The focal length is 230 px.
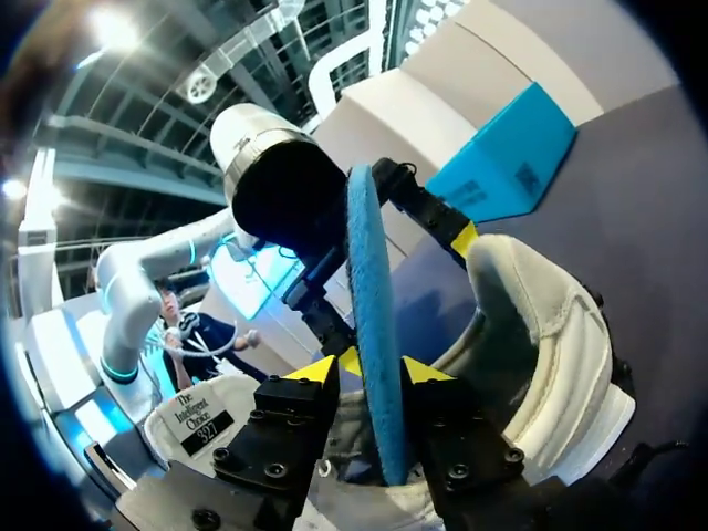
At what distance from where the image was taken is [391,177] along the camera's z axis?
0.143m

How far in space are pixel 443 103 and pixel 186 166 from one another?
202.45 inches

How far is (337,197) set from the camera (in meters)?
0.153

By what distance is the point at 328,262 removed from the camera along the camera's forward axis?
0.168 m

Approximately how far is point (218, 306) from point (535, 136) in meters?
2.550

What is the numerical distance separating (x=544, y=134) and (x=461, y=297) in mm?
344

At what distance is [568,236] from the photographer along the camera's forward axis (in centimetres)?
18.7

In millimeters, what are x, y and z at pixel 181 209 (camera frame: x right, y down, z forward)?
(-4611, -1544, 4202)

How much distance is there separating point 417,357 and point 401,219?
1623mm

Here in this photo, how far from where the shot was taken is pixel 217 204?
503.2 centimetres

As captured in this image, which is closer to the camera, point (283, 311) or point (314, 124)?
point (283, 311)

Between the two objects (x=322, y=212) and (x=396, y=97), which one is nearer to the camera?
(x=322, y=212)

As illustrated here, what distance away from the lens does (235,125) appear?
189 mm

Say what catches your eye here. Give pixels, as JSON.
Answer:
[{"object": "insole", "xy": [375, 278]}]

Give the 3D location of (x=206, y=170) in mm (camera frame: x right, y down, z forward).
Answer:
(-3929, -2444, 4205)

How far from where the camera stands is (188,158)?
3436mm

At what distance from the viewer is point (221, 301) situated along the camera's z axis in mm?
1950

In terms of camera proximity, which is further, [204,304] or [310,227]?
[204,304]
